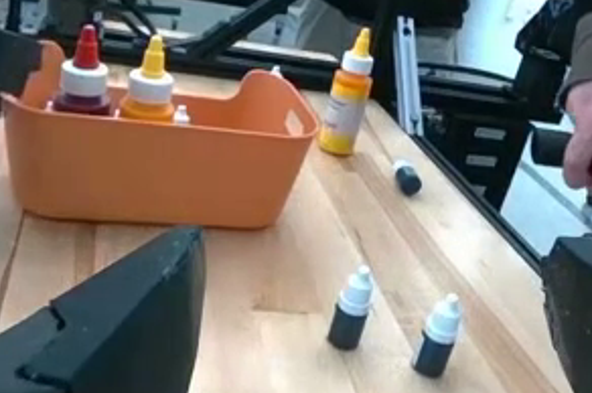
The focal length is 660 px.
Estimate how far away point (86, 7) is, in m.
0.682
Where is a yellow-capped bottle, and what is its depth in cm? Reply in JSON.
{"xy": [349, 92], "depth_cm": 63.7}
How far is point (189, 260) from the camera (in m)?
0.091
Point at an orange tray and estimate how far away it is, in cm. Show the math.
Pixel: (102, 169)
Endpoints: (5, 124), (300, 163)
Span in the image = sqrt((300 - 5)^2 + (163 - 124)^2) = 298 px
True span: about 18.7 cm
Distance from the camera = focal length * true span / span in the image = 660 * 18.7 / 298 = 41.4 cm
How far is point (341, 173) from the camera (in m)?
0.586
